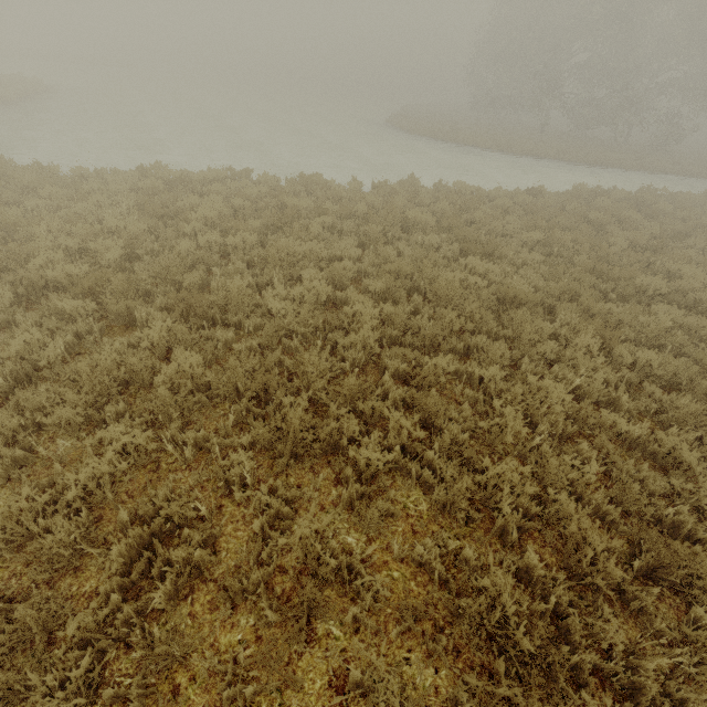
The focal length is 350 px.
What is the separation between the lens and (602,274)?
864 cm

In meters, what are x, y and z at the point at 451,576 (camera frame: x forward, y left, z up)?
(3.42, -0.94, -2.15)

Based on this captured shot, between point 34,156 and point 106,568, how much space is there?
17.9 metres

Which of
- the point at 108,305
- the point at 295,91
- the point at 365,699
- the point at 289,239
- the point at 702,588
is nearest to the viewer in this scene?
the point at 365,699

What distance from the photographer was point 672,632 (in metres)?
2.97

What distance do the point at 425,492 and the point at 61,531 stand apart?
3.50 meters

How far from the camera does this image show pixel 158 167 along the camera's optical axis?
456 inches

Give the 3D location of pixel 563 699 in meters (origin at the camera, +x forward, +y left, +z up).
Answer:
(2.76, -1.64, -2.70)

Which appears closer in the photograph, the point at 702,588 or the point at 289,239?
the point at 702,588

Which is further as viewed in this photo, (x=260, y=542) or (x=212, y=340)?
(x=212, y=340)

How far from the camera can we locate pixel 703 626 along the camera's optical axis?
10.5 ft

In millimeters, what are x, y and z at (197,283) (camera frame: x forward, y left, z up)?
(6469, 2860, 1284)

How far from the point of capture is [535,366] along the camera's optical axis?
6.04m

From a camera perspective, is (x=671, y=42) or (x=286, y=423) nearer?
(x=286, y=423)

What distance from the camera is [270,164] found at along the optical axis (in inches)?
678

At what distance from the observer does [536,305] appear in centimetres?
762

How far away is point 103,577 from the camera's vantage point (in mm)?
2895

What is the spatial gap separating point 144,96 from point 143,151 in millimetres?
22067

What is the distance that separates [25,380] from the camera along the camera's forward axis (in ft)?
15.3

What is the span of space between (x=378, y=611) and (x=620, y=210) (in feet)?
50.2

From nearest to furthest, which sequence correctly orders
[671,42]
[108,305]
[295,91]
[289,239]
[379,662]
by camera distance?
1. [379,662]
2. [108,305]
3. [289,239]
4. [671,42]
5. [295,91]

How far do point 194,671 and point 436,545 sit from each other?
91.0 inches
